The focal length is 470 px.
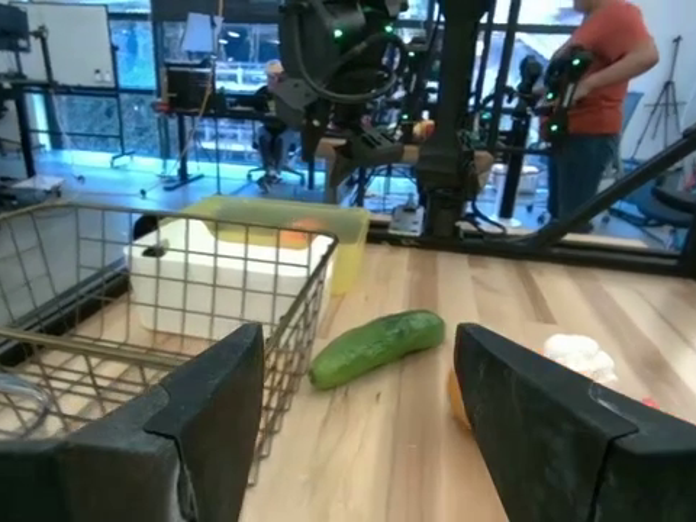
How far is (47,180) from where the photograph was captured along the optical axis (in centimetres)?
350.3

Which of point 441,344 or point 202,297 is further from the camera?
point 441,344

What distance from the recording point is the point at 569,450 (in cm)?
6.7

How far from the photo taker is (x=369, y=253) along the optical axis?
717 mm

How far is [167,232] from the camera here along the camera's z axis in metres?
0.534

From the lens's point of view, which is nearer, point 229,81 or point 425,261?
point 425,261

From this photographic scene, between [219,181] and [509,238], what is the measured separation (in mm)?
3534

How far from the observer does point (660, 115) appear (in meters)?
3.744

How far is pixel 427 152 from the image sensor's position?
700mm

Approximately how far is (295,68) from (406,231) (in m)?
0.382

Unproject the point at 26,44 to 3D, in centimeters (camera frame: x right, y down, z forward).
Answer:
(-228.1, -154.1, 316.5)

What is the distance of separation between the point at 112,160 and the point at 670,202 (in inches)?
171.30

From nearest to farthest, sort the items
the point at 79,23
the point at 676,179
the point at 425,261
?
the point at 425,261 < the point at 676,179 < the point at 79,23

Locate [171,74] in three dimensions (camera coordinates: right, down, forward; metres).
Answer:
(-1.337, -1.411, 3.470)

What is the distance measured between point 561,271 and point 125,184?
12.131 feet

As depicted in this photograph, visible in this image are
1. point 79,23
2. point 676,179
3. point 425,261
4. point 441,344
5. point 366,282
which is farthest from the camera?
point 79,23

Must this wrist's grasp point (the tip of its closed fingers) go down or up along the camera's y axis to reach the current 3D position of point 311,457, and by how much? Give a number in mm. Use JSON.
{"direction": "down", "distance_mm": 114}

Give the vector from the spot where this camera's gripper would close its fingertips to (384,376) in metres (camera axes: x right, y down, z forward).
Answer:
(0.029, 0.082, 0.307)

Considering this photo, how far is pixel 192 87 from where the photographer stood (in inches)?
138.89

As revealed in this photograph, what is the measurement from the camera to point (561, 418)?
6.9 cm

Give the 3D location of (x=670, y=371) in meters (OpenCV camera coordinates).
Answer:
(0.303, 0.105, 0.459)

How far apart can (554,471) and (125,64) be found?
477.5 cm

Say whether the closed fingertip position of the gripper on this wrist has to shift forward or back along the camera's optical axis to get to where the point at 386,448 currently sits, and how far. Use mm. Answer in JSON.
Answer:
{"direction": "forward", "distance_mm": 221}

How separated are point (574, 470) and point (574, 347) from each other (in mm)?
371

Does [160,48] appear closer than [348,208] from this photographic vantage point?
No

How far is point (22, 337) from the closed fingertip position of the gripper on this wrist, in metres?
0.191

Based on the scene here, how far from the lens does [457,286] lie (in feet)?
2.027
